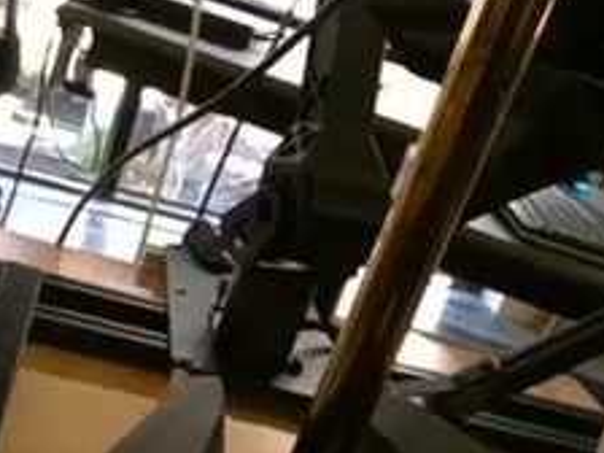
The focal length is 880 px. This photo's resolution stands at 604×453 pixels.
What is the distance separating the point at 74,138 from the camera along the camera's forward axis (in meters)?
3.055

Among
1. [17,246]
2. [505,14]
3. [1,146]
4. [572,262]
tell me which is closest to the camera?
[505,14]

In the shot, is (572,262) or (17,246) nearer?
(17,246)

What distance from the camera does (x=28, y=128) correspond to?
2.985 metres

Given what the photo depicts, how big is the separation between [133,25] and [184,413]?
3.094 ft

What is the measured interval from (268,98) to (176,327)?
43.9 cm

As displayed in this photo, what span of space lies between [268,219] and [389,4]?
7.40 inches

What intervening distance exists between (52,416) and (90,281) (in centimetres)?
16.6

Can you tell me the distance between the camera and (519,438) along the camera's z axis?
0.658 m

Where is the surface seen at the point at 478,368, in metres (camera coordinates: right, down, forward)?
(0.124, 0.101, 0.638)

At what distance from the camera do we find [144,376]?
0.571m

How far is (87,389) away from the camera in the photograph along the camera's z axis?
531mm

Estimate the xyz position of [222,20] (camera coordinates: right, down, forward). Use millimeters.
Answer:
(-98, -246, 1051)

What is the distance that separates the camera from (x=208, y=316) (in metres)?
0.629

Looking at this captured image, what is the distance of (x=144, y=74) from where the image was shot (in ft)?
3.229

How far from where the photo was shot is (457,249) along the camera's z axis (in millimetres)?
976

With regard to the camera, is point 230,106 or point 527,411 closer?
point 527,411

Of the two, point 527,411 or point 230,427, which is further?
point 527,411

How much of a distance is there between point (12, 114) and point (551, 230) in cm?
240.5

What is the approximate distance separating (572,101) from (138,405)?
1.051ft

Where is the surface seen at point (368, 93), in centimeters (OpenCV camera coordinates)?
(4.0, -8.5, 57.0)

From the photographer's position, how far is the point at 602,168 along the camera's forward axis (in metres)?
0.364

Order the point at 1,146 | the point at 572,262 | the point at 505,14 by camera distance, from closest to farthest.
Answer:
the point at 505,14
the point at 572,262
the point at 1,146
